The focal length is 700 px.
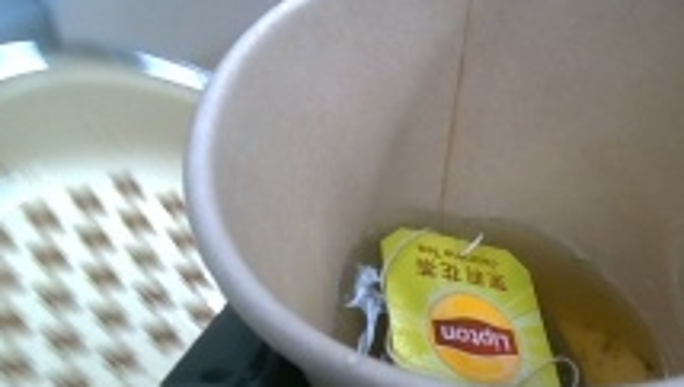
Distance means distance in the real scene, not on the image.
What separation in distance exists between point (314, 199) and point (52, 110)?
0.370 ft

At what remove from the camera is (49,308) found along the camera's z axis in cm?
17.3

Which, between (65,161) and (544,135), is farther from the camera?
(65,161)

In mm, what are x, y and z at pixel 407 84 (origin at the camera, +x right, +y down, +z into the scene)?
(9, -15, 99)

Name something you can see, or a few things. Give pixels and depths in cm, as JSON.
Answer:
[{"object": "cup", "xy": [567, 215], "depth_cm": 12.2}]

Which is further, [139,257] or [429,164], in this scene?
[139,257]

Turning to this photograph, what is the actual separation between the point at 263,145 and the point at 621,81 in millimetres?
51

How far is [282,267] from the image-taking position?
3.31 inches

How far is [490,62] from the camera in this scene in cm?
10.1

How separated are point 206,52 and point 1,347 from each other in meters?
0.22

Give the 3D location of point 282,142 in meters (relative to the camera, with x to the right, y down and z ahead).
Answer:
(-0.007, -0.006, 0.085)

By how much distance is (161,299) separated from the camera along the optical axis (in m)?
0.18

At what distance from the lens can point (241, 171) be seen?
76 millimetres

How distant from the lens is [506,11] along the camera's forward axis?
0.10 metres

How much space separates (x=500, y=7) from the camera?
0.310 feet

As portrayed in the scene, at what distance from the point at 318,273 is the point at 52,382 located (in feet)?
0.32

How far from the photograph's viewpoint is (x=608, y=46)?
0.09 m

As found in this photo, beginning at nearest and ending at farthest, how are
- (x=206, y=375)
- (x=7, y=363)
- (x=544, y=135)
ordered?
(x=206, y=375)
(x=544, y=135)
(x=7, y=363)
